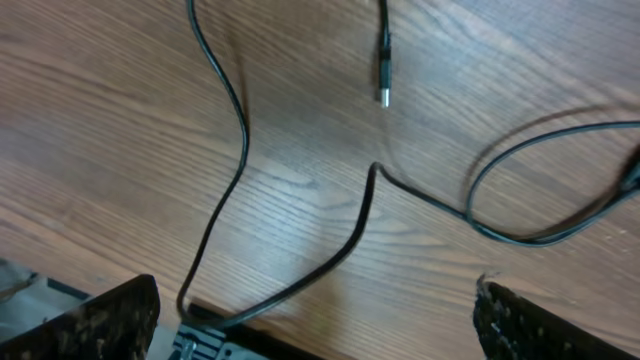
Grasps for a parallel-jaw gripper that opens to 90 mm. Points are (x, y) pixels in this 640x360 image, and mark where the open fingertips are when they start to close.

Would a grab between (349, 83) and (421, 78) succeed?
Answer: Yes

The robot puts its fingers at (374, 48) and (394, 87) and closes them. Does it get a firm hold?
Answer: No

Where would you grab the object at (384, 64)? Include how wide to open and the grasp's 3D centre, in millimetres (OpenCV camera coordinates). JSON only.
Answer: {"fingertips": [[363, 68], [407, 67]], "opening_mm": 31, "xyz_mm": [45, -80, 231]}

